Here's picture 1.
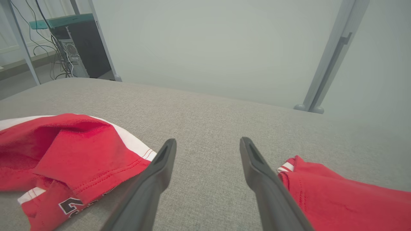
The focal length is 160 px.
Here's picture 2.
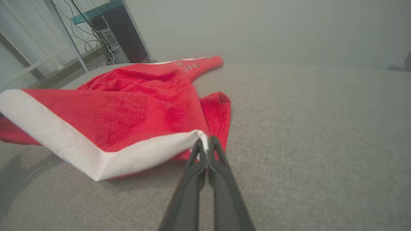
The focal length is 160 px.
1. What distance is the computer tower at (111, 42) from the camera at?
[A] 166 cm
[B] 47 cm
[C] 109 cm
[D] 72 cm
C
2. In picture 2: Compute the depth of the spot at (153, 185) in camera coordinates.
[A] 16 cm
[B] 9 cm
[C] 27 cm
A
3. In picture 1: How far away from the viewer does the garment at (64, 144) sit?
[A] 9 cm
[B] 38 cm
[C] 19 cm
C
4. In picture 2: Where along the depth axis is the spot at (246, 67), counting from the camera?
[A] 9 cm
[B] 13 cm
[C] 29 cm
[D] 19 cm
C
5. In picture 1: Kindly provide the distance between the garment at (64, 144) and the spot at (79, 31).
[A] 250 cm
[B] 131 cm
B
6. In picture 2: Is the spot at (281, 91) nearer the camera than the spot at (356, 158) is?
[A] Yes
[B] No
B
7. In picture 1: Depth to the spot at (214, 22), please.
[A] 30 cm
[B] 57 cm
B
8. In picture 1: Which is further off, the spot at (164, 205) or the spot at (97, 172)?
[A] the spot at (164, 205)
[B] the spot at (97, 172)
A
